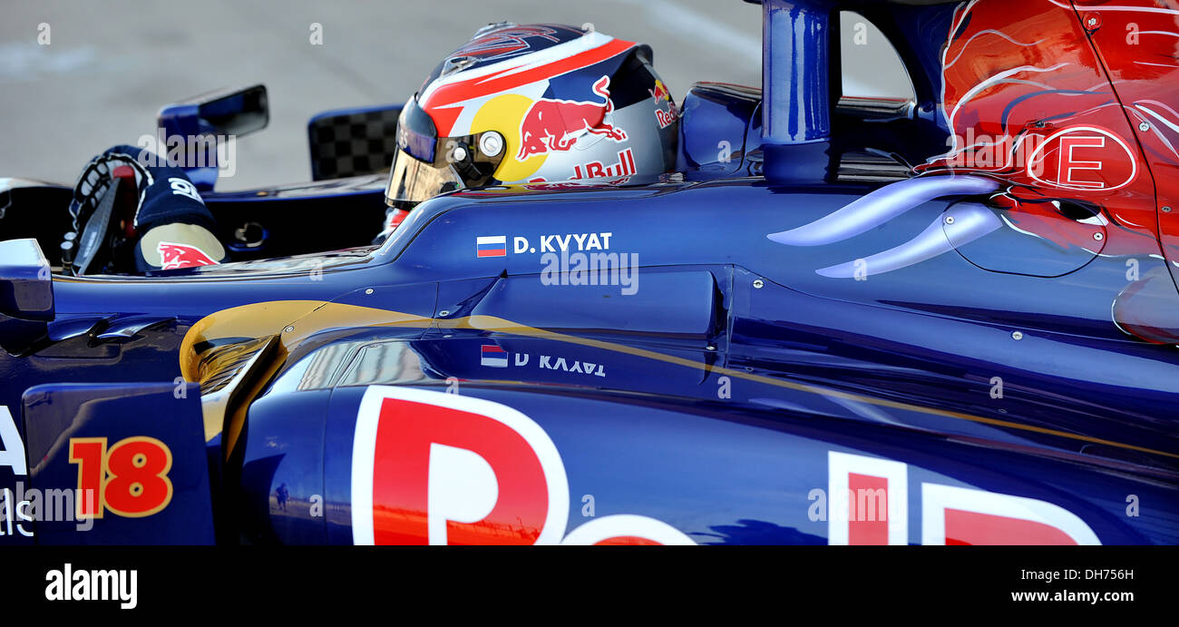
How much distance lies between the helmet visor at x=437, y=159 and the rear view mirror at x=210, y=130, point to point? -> That's roughly 61.8 cm.
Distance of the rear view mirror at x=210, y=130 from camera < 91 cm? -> no
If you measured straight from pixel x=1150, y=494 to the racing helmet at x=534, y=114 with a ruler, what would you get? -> approx 75.8 cm
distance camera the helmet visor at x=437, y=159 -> It's 163.6 cm away.
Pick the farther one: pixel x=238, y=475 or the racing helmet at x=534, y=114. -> It's the racing helmet at x=534, y=114.
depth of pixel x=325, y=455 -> Roughly 117.3 cm.
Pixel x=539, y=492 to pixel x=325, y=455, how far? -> I'd say 17.3 cm.
